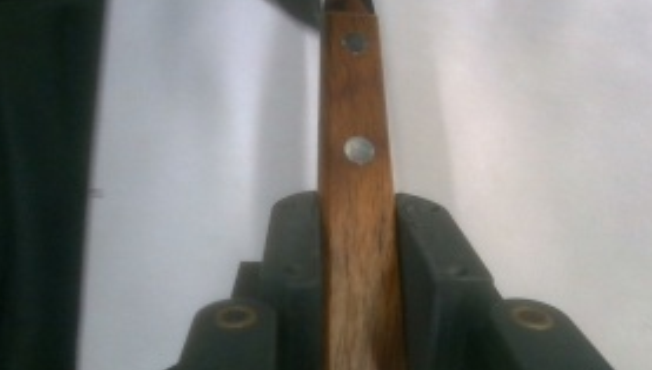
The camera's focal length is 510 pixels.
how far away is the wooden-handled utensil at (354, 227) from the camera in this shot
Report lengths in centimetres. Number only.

8

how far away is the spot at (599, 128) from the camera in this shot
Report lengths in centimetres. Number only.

17

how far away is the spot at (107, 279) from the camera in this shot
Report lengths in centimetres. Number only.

15

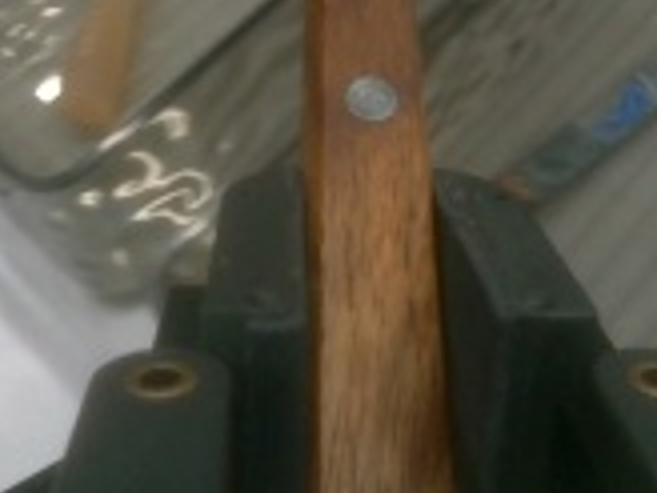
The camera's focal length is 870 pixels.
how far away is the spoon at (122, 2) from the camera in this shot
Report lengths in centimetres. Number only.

28

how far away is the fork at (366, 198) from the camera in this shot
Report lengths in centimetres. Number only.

8

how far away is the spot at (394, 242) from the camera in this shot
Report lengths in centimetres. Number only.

8

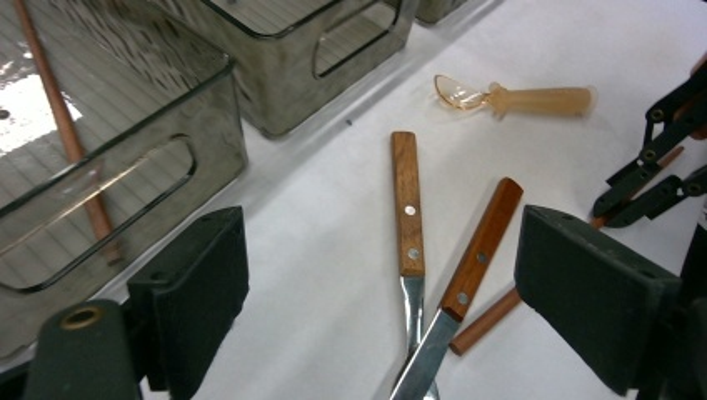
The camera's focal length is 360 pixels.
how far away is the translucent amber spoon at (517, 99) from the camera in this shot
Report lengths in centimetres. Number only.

27

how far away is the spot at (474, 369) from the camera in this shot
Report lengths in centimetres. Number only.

18

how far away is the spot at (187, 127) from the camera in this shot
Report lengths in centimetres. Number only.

15

